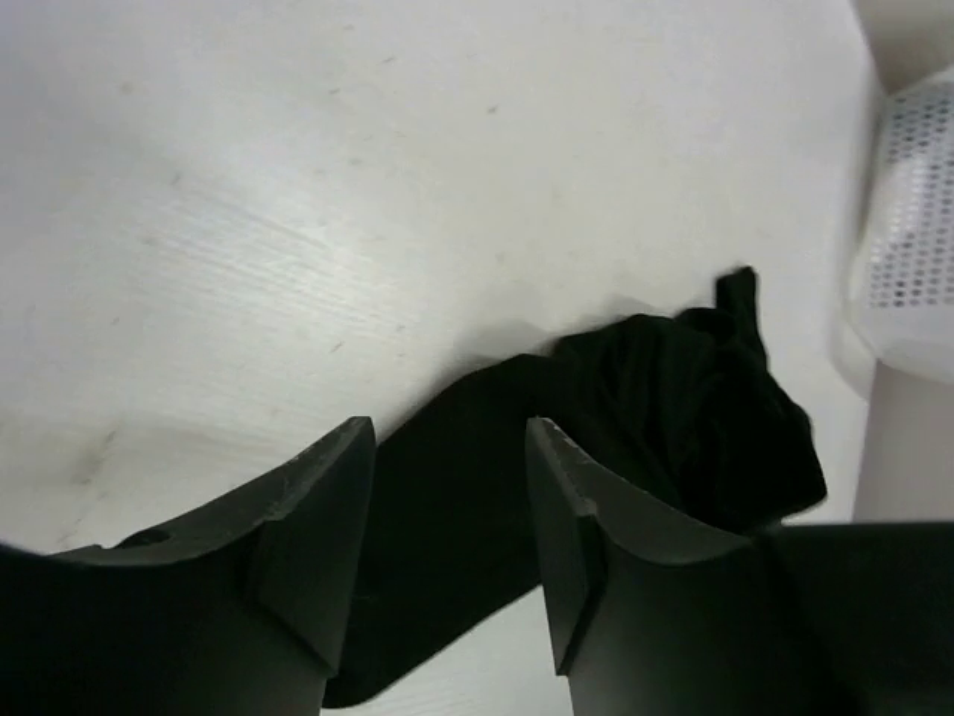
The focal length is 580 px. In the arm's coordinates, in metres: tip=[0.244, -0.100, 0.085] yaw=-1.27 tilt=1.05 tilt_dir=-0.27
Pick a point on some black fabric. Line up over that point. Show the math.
Black fabric: pixel (674, 402)
Going straight down, the gripper lands at: (304, 404)
Offset right in the image ≈ 0.226 m
Offset up in the image ≈ -0.017 m
Image right, in the arm's axes = (cos(yaw), sin(yaw)) = (cos(-1.27), sin(-1.27)) = (0.296, -0.955)
Image up, in the arm's axes = (-sin(yaw), cos(yaw)) = (0.955, 0.296)
Move = offset right × image right + offset up × image up = 0.226 × (0.296, -0.955) + (-0.017) × (0.955, 0.296) = (0.051, -0.221) m
Target = tip + move = (0.244, -0.100) + (0.051, -0.221) = (0.295, -0.321) m
Distance to move = √(0.051² + (-0.221)²) = 0.227 m
Lined up to begin with (within 0.02 m)? 0.227 ≥ 0.02, so no
